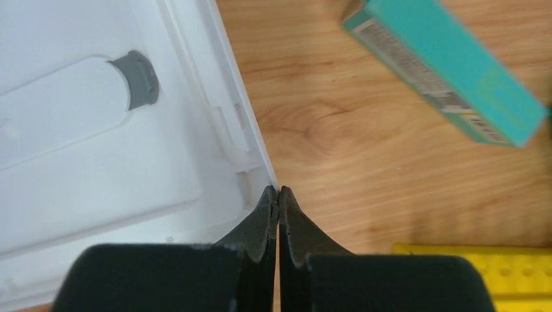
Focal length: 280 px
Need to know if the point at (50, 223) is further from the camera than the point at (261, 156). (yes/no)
yes
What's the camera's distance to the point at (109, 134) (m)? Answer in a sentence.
The point at (109, 134) sits about 0.185 m away.
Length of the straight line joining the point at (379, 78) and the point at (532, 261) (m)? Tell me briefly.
0.275 m or so.
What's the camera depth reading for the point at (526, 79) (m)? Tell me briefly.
0.288 m from the camera.
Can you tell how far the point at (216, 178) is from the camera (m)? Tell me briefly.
Roughly 0.161 m.
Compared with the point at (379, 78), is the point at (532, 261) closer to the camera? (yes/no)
no
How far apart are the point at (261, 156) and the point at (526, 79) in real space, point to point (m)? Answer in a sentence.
The distance is about 0.312 m.
